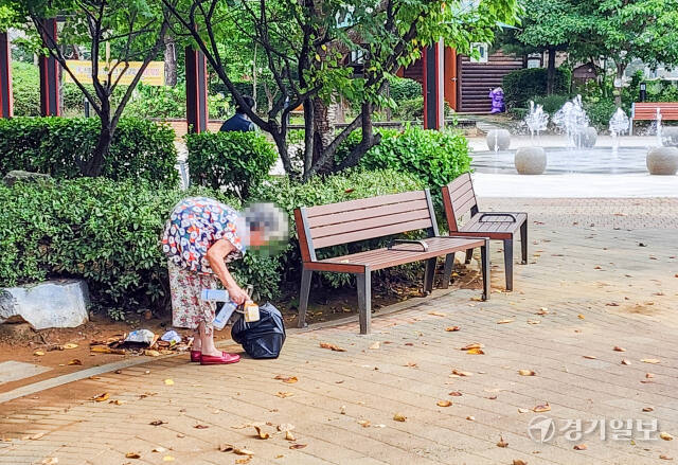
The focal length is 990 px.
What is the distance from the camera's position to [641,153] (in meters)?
26.1

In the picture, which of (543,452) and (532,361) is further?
(532,361)

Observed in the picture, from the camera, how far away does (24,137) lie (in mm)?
12195

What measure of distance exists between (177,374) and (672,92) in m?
36.5

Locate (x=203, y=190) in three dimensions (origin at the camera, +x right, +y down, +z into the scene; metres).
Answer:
(-1.09, -0.34, 7.98)

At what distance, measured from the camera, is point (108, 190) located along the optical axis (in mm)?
7473

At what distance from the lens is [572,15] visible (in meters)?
34.7

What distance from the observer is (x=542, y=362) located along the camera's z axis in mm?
5703

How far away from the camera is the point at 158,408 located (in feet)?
16.0

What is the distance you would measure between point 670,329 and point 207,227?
3179 millimetres

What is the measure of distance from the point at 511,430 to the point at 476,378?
878 mm

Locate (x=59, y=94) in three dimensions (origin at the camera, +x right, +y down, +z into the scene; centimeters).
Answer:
(-433, -214, 1540)

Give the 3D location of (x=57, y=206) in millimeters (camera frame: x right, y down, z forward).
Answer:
(-1917, -180, 6766)

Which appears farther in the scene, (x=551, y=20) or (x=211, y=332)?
(x=551, y=20)

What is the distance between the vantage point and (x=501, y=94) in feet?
133

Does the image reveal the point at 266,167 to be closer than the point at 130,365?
No

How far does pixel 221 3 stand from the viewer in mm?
10133

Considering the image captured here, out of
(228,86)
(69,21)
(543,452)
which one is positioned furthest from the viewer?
(69,21)

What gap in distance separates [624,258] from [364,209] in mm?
3307

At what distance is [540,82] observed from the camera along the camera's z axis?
3941 cm

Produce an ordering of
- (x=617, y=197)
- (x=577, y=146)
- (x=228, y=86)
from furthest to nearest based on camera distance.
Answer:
1. (x=577, y=146)
2. (x=617, y=197)
3. (x=228, y=86)

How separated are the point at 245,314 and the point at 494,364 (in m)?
1.45

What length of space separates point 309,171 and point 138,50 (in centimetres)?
440
